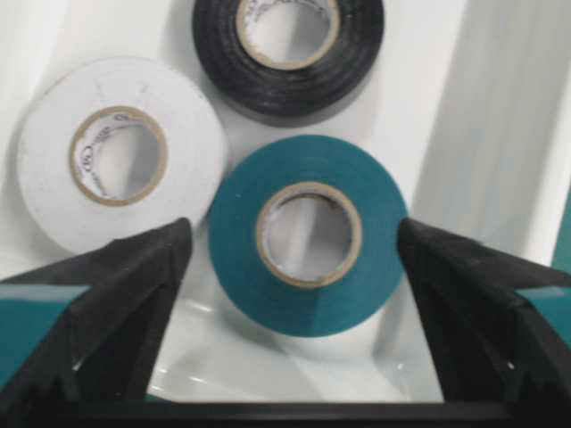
Depth reading at point (x=206, y=370)? [cm] Answer in JSON.
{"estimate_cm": 19.3}
distance from camera to the white roll near (x=119, y=152)? [cm] Answer in JSON.
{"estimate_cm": 22.6}
What's the depth of point (x=325, y=383) in this frame? [cm] Answer in JSON.
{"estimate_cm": 20.6}
What's the distance between the teal roll near (x=309, y=234) and the white roll near (x=119, y=152)? [cm] Answer in JSON.
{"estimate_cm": 8.2}
Please report the distance between the lens and the teal roll near (x=309, y=234). [cm] Answer in JSON.
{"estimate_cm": 21.5}
From the camera, how far is point (x=470, y=273)? [cm] Answer in JSON.
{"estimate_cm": 11.1}
